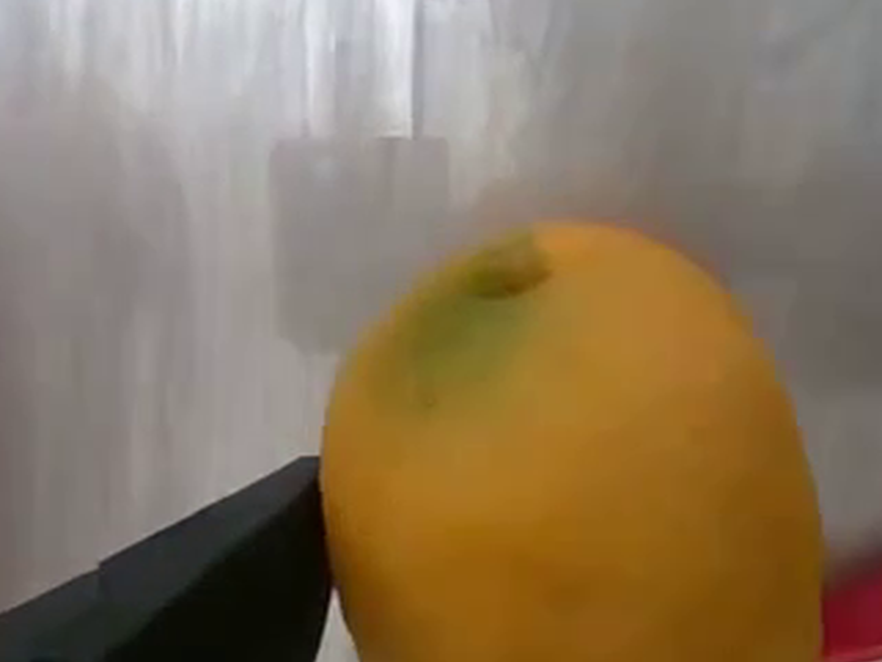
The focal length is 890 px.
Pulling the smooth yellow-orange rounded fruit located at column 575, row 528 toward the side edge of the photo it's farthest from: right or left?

left

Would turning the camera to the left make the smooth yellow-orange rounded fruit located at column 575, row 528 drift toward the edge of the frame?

yes

